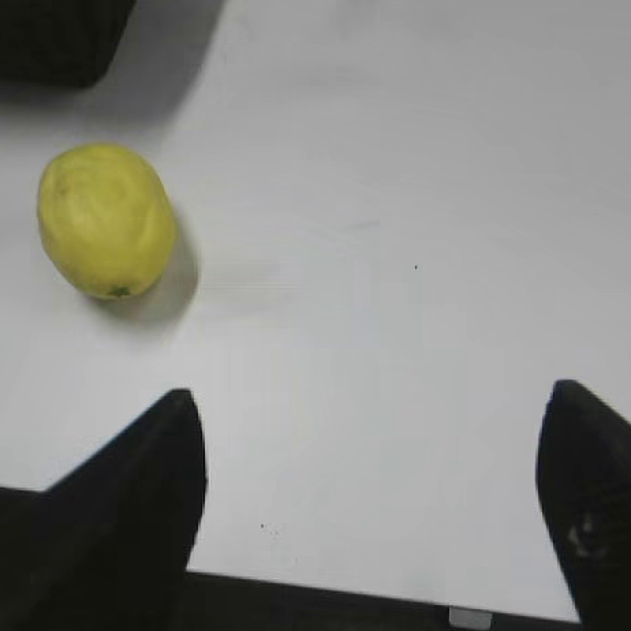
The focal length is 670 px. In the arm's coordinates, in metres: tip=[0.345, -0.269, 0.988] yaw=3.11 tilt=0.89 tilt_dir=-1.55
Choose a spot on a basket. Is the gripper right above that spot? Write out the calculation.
Basket: pixel (25, 40)
Going straight down, the gripper lands at: (396, 561)
Error right in the picture ≈ -0.209 m
Error up in the picture ≈ 0.287 m
Picture right, in the arm's axes = (cos(yaw), sin(yaw)) = (cos(3.11), sin(3.11)) = (-1.000, 0.032)
Picture up, in the arm's axes = (-sin(yaw), cos(yaw)) = (-0.032, -1.000)
Move = error right × picture right + error up × picture up = -0.209 × (-1.000, 0.032) + 0.287 × (-0.032, -1.000) = (0.200, -0.294) m
New position = tip + move = (0.345, -0.269) + (0.200, -0.294) = (0.545, -0.563) m
Distance to move = √(0.200² + (-0.294)²) = 0.356 m
Lined up (within 0.02 m)? 0.356 ≥ 0.02, so no
